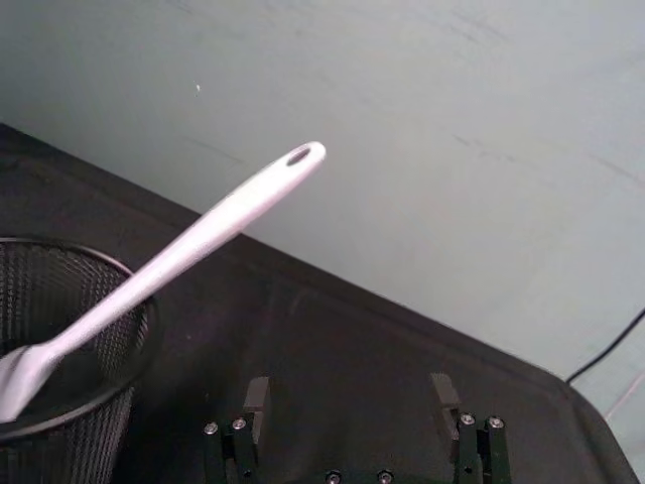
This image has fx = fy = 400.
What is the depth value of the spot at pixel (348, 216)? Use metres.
0.72
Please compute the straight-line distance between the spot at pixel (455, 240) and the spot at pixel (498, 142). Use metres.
0.18
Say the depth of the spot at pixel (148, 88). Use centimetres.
68
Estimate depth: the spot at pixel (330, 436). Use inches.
11
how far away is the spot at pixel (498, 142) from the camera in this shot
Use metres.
0.62
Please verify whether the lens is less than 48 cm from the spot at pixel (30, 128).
nope
